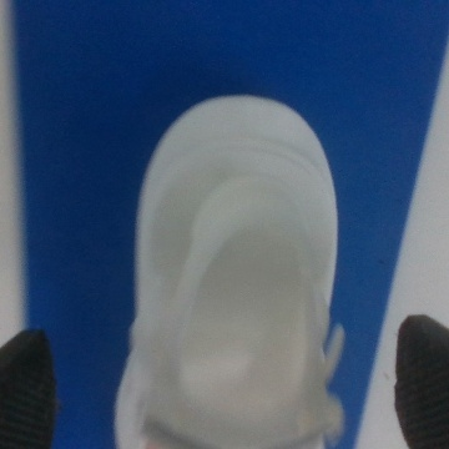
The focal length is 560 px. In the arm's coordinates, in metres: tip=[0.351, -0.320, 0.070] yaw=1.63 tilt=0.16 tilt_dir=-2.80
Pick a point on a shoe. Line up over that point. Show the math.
Shoe: at (235, 287)
Going straight down, the gripper lands at: (234, 310)
Offset right in the picture ~ 0.000 m
Offset up in the picture ~ 0.006 m
Picture right, in the arm's axes = (cos(yaw), sin(yaw)) = (cos(1.63), sin(1.63)) = (-0.059, 0.998)
Picture up, in the arm's axes = (-sin(yaw), cos(yaw)) = (-0.998, -0.059)
Move = offset right * picture right + offset up * picture up = 0.000 * (-0.059, 0.998) + 0.006 * (-0.998, -0.059) = (-0.006, 0.000) m
Target = tip + move = (0.351, -0.320) + (-0.006, 0.000) = (0.345, -0.320) m
Length of the move = sqrt((-0.006)**2 + 0.000**2) = 0.006 m
Lined up before moving (within 0.02 m)? 0.006 < 0.02, so yes
